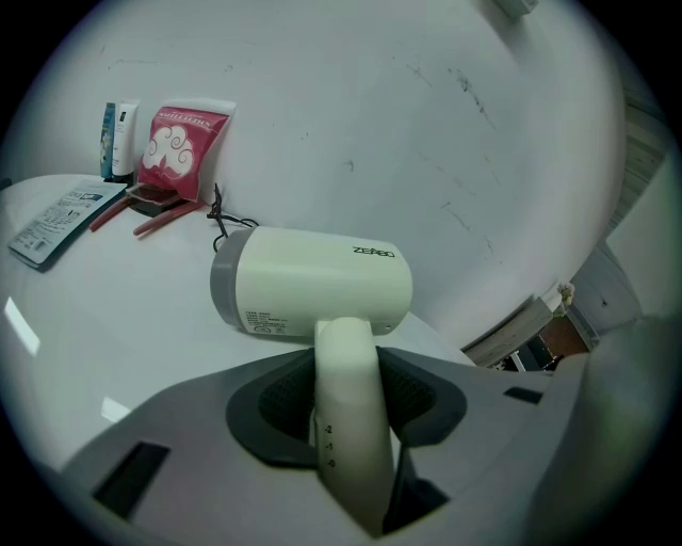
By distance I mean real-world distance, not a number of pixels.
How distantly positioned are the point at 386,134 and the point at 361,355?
0.711 feet

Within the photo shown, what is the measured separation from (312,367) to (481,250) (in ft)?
1.275

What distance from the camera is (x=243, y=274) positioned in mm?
75

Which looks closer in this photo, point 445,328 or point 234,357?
point 234,357

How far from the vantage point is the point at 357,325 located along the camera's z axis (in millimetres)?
88

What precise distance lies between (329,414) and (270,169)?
0.226 metres

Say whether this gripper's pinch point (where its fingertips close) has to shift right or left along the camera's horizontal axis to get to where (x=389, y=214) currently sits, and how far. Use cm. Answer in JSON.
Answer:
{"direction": "right", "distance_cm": 5.9}

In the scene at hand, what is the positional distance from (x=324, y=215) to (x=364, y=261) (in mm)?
136

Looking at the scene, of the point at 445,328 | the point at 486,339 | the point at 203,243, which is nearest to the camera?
the point at 203,243

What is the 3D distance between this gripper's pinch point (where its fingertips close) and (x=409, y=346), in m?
0.122

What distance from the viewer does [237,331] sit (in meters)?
0.102

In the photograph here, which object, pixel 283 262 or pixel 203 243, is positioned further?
pixel 203 243

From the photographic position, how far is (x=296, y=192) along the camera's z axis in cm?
18.1

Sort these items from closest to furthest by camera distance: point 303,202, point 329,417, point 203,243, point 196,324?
point 329,417
point 196,324
point 203,243
point 303,202

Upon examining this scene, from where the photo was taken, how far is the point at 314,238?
0.094m

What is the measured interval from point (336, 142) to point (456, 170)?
0.172 meters

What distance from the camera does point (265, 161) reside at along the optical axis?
15.3cm

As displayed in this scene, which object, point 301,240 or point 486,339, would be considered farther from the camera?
point 486,339

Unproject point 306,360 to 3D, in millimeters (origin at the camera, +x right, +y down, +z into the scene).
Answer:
(-18, 47, 76)

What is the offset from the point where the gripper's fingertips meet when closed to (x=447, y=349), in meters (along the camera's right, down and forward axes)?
(0.171, 0.081, 0.120)

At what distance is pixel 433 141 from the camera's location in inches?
6.05

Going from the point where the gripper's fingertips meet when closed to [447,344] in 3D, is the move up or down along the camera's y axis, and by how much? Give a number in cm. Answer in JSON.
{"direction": "down", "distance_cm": 7.8}

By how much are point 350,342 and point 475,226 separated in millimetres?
319

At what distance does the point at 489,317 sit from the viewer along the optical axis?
0.550 m

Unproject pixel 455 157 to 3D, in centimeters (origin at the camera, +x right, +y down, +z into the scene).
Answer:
(15.6, -15.6, 16.7)

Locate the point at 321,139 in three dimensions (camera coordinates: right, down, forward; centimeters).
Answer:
(-2.3, -14.4, 14.7)

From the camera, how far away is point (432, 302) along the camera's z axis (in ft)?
1.214
